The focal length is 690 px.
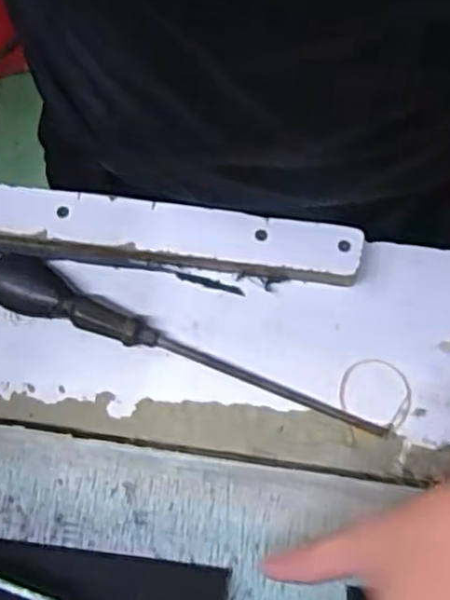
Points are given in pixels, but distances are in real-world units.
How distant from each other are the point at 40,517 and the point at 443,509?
0.756 ft

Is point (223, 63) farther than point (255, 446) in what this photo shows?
No

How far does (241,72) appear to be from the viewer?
28.9cm

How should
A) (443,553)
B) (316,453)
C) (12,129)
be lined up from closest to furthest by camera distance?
(443,553)
(316,453)
(12,129)

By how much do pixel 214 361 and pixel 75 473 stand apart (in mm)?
117

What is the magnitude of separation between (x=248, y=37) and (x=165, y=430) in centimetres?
25.6

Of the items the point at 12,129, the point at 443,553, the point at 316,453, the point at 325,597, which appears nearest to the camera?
the point at 443,553

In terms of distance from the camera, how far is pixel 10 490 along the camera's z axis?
39.8 centimetres

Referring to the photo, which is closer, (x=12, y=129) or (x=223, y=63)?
(x=223, y=63)

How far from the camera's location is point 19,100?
67.10 inches

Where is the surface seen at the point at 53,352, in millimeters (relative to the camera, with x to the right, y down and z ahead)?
(-115, 36, 456)

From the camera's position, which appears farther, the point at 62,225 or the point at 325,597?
the point at 62,225

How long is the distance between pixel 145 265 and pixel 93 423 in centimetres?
11.3

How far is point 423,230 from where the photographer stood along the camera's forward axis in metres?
0.502

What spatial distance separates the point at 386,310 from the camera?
46.7cm

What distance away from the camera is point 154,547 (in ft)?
1.276

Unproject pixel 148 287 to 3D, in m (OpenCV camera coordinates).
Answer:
(-0.052, -0.008, 0.468)

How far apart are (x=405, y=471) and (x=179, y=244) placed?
0.207 meters

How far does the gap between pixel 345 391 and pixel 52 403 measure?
193 millimetres

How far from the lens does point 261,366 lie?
0.456 meters

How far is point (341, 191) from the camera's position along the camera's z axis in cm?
40.6

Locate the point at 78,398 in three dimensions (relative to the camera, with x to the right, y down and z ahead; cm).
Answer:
(-9.7, 6.5, 44.9)

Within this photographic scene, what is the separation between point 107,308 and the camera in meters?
0.448
